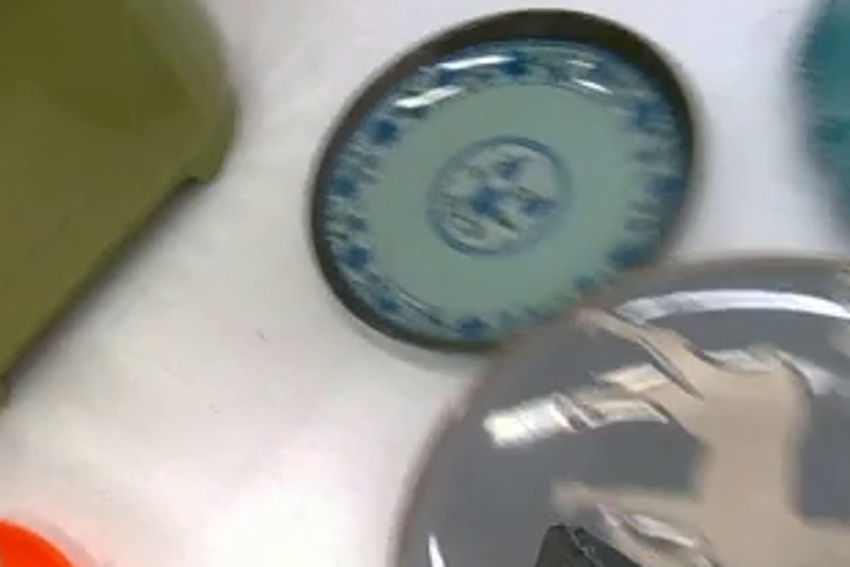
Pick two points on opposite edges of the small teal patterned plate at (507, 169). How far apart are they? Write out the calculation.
Physical span: about 14.9 cm
Edges: (323, 271), (676, 75)
Apparent span = sqrt((676 - 323)^2 + (271 - 75)^2) = 404 px
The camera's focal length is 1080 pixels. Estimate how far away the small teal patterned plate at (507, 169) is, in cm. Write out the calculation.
Depth = focal length * physical span / apparent span = 1080 * 14.9 / 404 = 39.8 cm
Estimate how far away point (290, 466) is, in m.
0.411
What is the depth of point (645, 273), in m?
0.362
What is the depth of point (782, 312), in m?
0.342
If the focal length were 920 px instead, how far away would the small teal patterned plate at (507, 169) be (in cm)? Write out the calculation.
Depth = focal length * physical span / apparent span = 920 * 14.9 / 404 = 33.9 cm
